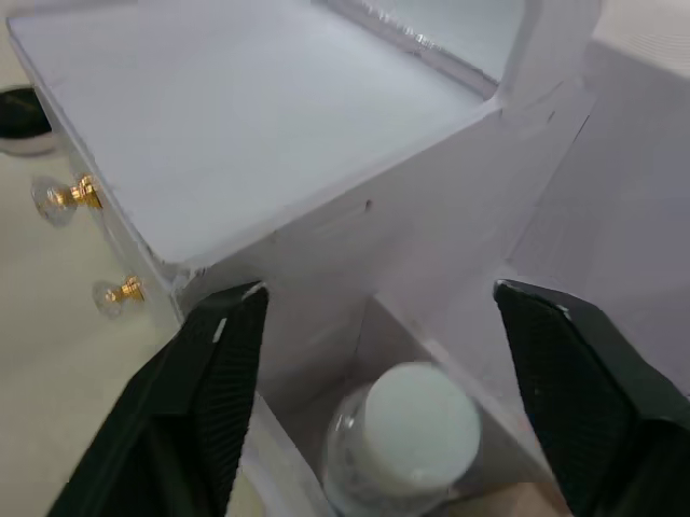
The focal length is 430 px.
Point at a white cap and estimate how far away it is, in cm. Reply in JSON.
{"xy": [423, 428], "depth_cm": 8.9}
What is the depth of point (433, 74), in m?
0.163
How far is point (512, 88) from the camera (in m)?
0.126
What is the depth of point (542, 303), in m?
0.082
